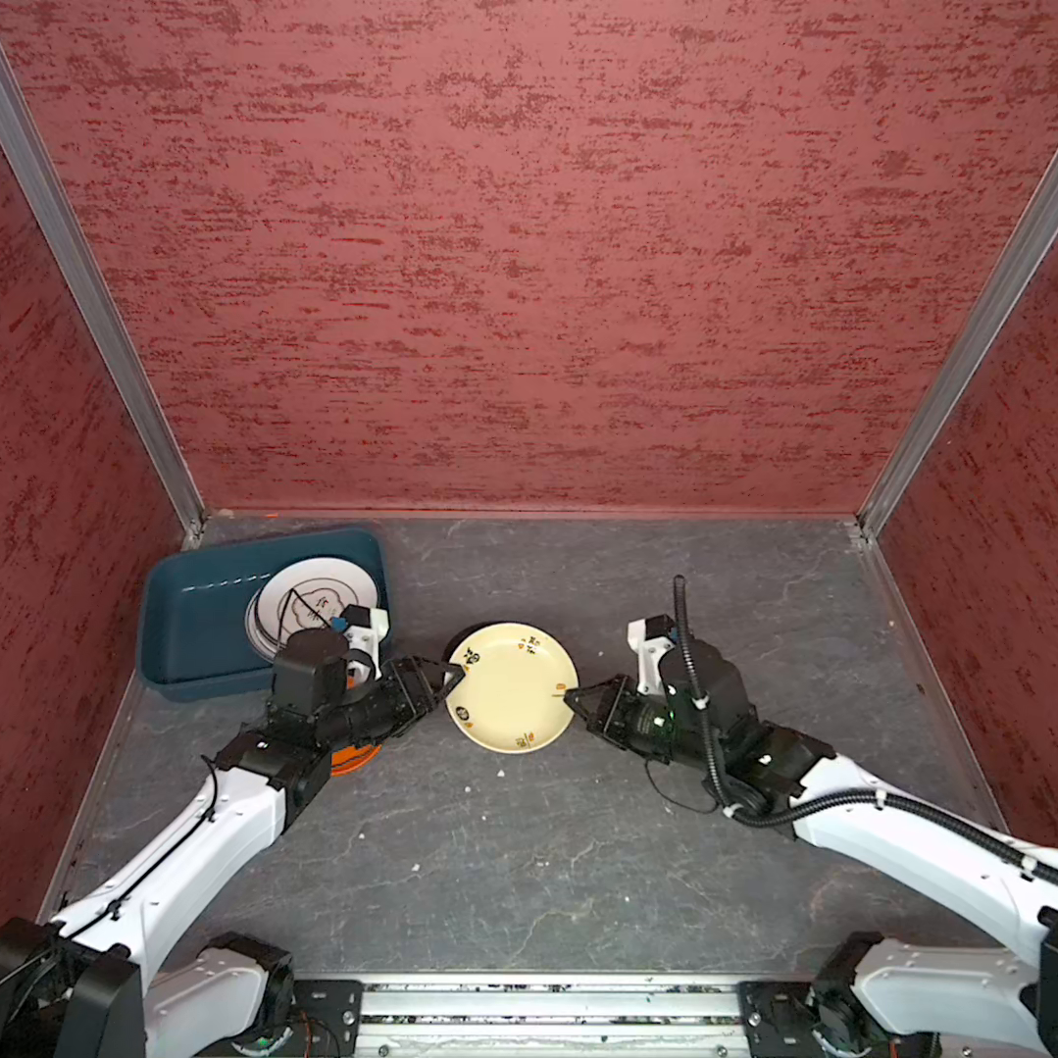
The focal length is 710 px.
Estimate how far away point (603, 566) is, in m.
1.19
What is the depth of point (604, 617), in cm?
110.9
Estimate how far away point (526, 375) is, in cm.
106.1
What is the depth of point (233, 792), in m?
0.56
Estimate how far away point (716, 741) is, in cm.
61.5
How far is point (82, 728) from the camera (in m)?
0.96
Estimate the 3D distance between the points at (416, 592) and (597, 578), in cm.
29.7
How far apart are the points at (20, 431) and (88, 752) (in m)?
0.43
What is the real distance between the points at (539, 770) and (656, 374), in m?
0.60
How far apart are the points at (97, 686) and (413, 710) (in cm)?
55.6
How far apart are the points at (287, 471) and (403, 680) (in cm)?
63.3
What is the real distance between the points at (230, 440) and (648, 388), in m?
0.68
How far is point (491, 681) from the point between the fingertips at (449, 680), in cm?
4.9
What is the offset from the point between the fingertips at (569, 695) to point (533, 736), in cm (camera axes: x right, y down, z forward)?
-4.1, 4.3, -1.9
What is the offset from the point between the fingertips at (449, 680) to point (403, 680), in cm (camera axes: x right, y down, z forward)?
-4.0, -1.2, -9.9
